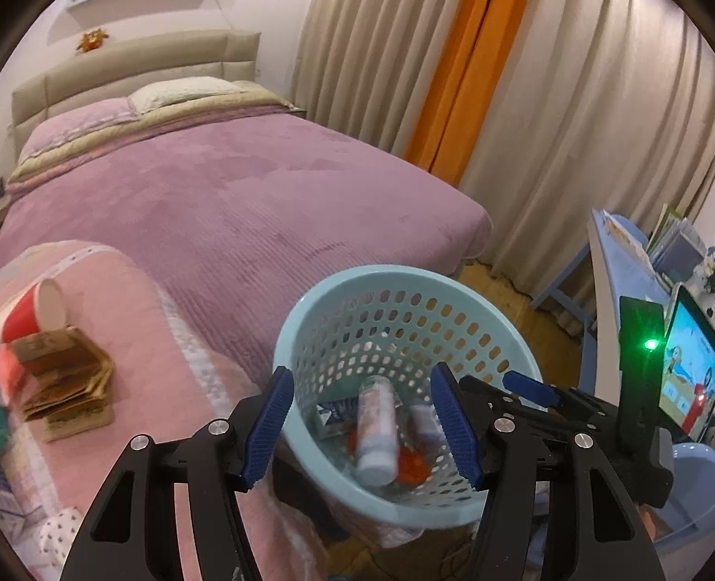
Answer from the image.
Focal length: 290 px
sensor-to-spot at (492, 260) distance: 1660 millimetres
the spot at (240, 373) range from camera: 206 millimetres
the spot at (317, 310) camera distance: 261 millimetres
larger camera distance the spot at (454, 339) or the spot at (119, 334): the spot at (454, 339)
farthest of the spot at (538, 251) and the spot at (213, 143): the spot at (538, 251)
